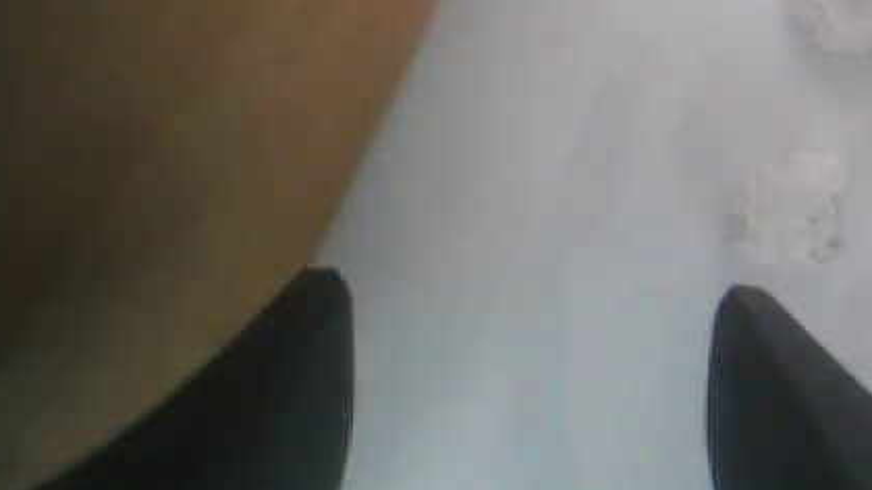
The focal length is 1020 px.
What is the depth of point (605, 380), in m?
0.148
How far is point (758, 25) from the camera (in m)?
0.164
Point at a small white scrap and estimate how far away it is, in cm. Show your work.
Pixel: (792, 198)
Endpoints: (791, 154), (791, 264)
Size in pixels = 264 - 154 = 110 px
Real size ≈ 1.7 cm
Depth = focal length * real size / size in pixels = 1020 * 1.7 / 110 = 15.8 cm
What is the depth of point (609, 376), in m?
0.148
